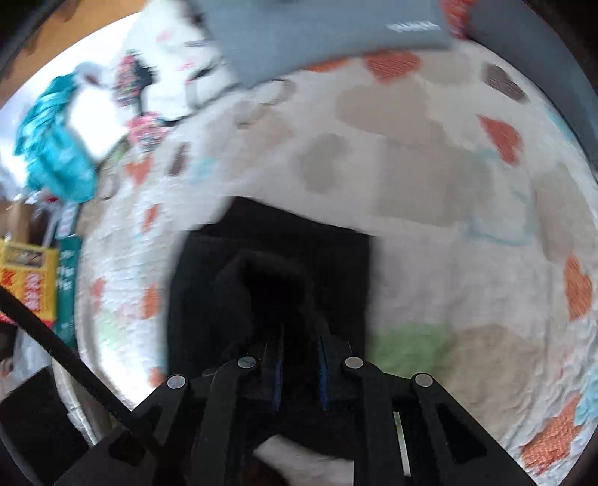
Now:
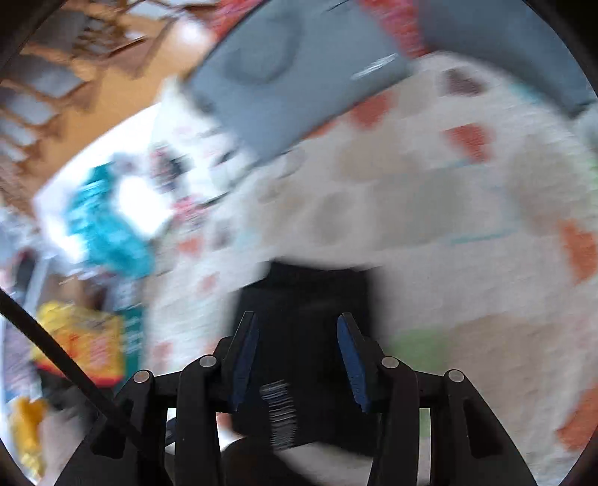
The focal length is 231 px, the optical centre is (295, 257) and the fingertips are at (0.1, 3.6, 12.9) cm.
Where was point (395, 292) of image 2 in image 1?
[393, 271]
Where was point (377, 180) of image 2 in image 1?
[388, 136]
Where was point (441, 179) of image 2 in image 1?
[464, 161]
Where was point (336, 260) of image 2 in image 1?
[323, 213]
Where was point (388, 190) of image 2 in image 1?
[400, 152]
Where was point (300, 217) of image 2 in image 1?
[282, 153]
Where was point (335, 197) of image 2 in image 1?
[331, 141]
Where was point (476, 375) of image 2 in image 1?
[470, 384]
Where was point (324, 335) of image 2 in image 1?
[292, 307]
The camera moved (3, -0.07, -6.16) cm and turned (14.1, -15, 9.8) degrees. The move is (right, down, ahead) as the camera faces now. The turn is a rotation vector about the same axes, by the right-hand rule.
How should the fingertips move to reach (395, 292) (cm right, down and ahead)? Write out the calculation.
In image 1: (393, 271)
Lens distortion: small
Corrected for the turn = (393, 271) rotated by (-14.1, 15, -9.8) degrees = (488, 311)
Parallax in x = 488 - 395 = 93 px
Pixels from centre = 488 - 295 = 193 px
Depth = (focal length * move right - pixels from centre * move ahead) / parallax = (231 * 3 - 193 * (-6.16)) / 93 = (693 - (-1188.88)) / 93 = 1881.88 / 93 = 20.2 cm
Right of the camera ~ 9.4 cm
Down from the camera ~ 3.3 cm
Offset = (right, down, depth) - fingertips = (9.4, 3.3, 20.2) - (0.1, 3.6, 12.9) = (9.3, -0.3, 7.3) cm
Would closing now pinch that exact spot? no
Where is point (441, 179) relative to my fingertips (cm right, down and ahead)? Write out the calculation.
In image 1: (464, 161)
Lens distortion: too large to triangulate
Estimated depth ~ 20.0 cm
Right of the camera ~ 15.6 cm
Down from the camera ~ -8.4 cm
Offset = (right, down, depth) - fingertips = (15.6, -8.4, 20.0) - (0.1, 3.6, 12.9) = (15.5, -12.0, 7.1) cm
Would closing now pinch that exact spot? no
